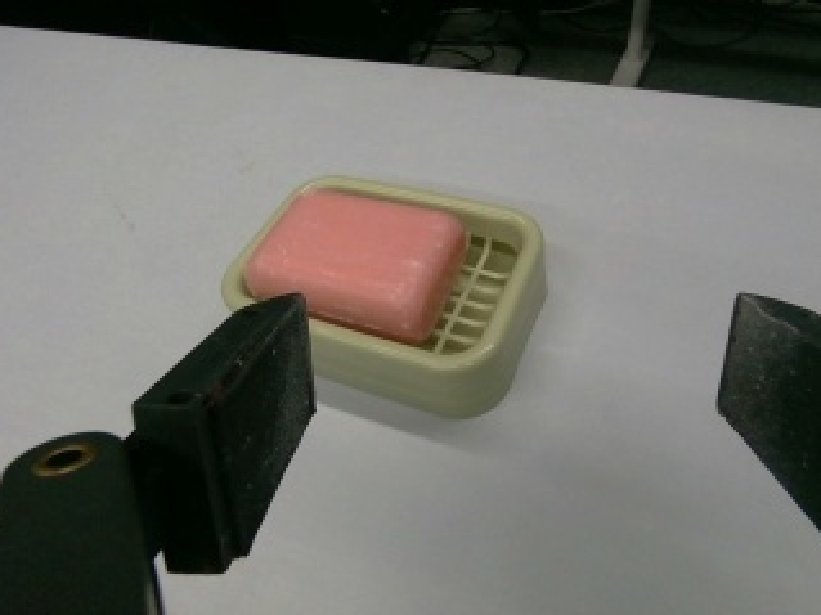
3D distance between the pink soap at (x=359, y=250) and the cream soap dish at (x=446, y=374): 2.3 inches
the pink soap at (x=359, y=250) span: 3.0 inches
